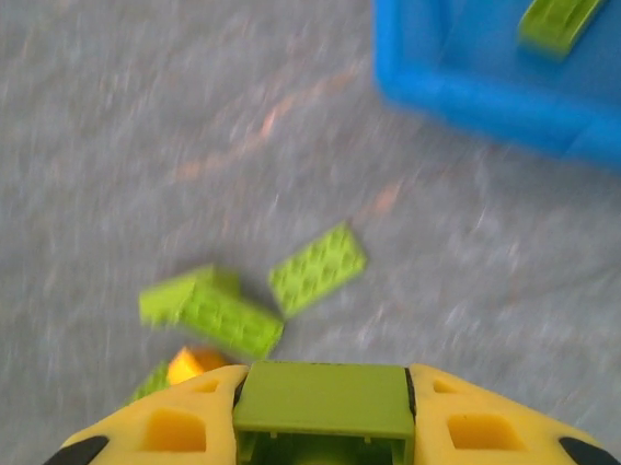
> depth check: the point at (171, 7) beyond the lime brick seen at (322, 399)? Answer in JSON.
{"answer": true}
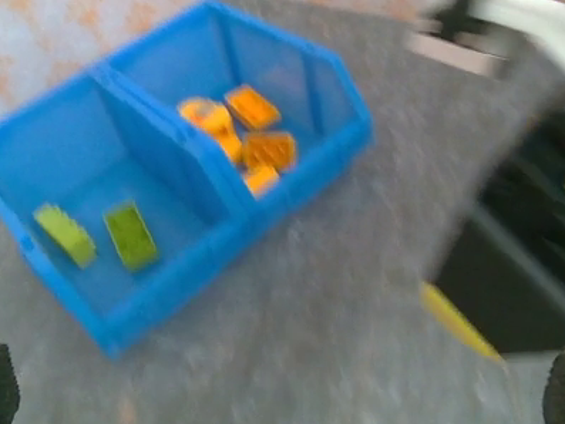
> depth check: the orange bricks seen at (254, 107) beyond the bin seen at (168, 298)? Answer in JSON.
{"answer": true}
